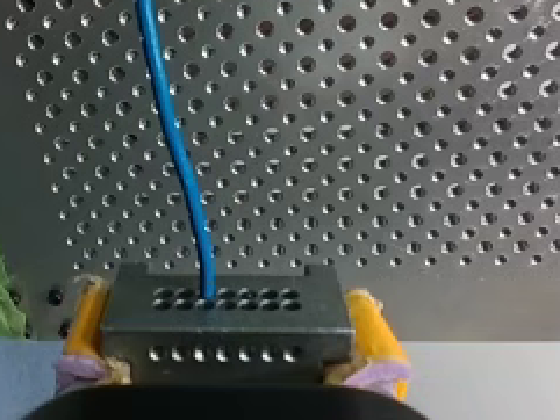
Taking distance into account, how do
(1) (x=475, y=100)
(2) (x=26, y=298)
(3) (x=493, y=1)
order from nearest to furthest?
(3) (x=493, y=1) → (1) (x=475, y=100) → (2) (x=26, y=298)

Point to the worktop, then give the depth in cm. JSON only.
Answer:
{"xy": [477, 84], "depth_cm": 36.5}

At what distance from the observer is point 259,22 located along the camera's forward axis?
1.143 ft

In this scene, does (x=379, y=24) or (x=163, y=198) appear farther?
(x=163, y=198)

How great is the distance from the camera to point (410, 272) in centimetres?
43.6

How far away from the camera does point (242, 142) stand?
0.387 meters

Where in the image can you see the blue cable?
[173,128]

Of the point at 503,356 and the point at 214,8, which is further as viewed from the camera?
the point at 503,356

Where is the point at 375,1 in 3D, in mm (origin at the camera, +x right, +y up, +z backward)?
(46, 101, -344)

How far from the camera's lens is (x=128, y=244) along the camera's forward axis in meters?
0.430

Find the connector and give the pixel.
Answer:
(221, 312)

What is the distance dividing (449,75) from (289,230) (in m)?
0.126

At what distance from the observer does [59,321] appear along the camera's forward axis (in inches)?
18.42

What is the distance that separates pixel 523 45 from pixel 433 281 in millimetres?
153

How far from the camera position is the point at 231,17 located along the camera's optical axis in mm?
347

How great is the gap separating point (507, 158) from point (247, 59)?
0.150 metres

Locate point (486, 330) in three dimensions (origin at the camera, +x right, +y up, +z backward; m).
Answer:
(0.131, -0.077, -0.461)

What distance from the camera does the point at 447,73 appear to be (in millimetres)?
367

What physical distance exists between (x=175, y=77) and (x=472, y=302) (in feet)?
0.757

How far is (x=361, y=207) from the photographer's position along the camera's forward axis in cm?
41.4
